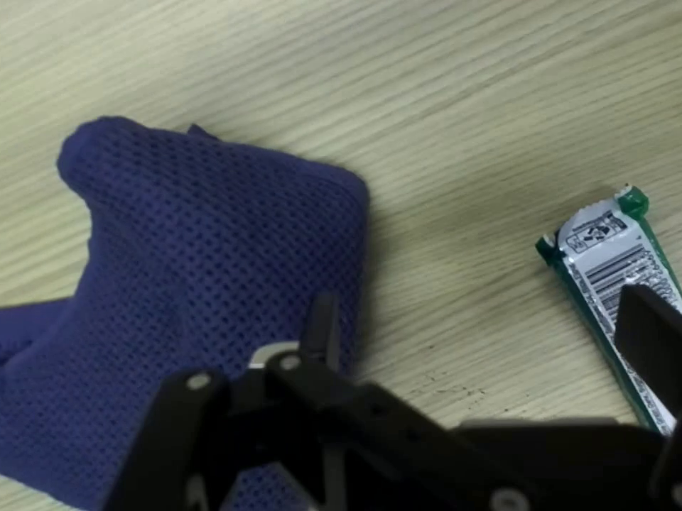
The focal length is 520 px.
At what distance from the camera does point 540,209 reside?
22.9 centimetres

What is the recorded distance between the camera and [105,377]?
0.226m

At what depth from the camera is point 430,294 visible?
0.789 ft

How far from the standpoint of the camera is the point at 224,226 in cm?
18.9

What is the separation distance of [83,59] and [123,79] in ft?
0.072

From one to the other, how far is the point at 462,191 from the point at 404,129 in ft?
0.128

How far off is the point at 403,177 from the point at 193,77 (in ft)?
0.360

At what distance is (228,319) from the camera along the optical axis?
0.608 ft

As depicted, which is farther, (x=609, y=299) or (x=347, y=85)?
(x=347, y=85)

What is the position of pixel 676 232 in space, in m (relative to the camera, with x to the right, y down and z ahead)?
(0.149, -0.010, 0.220)

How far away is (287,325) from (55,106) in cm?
16.9

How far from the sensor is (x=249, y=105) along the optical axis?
0.806ft

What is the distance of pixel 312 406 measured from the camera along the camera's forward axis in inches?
3.81

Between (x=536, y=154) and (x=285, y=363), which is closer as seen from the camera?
(x=285, y=363)

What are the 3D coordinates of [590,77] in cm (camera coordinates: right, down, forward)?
(11.0, -7.9, 22.0)

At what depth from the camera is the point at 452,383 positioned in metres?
0.243

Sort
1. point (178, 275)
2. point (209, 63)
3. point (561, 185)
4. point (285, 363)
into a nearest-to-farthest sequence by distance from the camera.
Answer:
1. point (285, 363)
2. point (178, 275)
3. point (561, 185)
4. point (209, 63)
